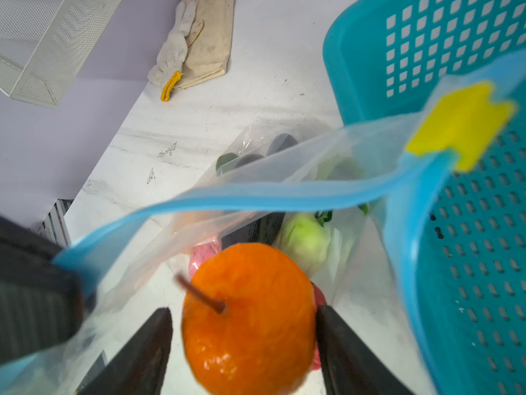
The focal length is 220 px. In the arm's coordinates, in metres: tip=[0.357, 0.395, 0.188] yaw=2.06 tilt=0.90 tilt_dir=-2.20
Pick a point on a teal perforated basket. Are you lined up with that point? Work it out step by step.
Teal perforated basket: at (489, 258)
Spot straight below the gripper: (238, 317)
Offset right in the image ≈ 0.138 m
Offset up in the image ≈ 0.026 m
Image right, in the arm's axes = (cos(yaw), sin(yaw)) = (cos(2.06), sin(2.06)) = (-0.470, 0.883)
Image up, in the arm's axes = (-sin(yaw), cos(yaw)) = (-0.883, -0.470)
Move = offset right × image right + offset up × image up = 0.138 × (-0.470, 0.883) + 0.026 × (-0.883, -0.470) = (-0.088, 0.110) m
Target = tip + move = (0.357, 0.395) + (-0.088, 0.110) = (0.269, 0.505) m
Length of the move = √((-0.088)² + 0.110²) = 0.141 m
Lined up (within 0.02 m)? 0.141 ≥ 0.02, so no
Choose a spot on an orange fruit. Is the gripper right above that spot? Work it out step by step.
Orange fruit: at (250, 346)
Spot straight below the gripper: (238, 317)
Offset right in the image ≈ 0.012 m
Offset up in the image ≈ -0.005 m
Image right, in the arm's axes = (cos(yaw), sin(yaw)) = (cos(2.06), sin(2.06)) = (-0.470, 0.883)
Image up, in the arm's axes = (-sin(yaw), cos(yaw)) = (-0.883, -0.470)
Move = offset right × image right + offset up × image up = 0.012 × (-0.470, 0.883) + (-0.005) × (-0.883, -0.470) = (-0.001, 0.013) m
Target = tip + move = (0.357, 0.395) + (-0.001, 0.013) = (0.356, 0.408) m
Length of the move = √((-0.001)² + 0.013²) = 0.013 m
Lined up (within 0.02 m)? 0.013 < 0.02, so yes
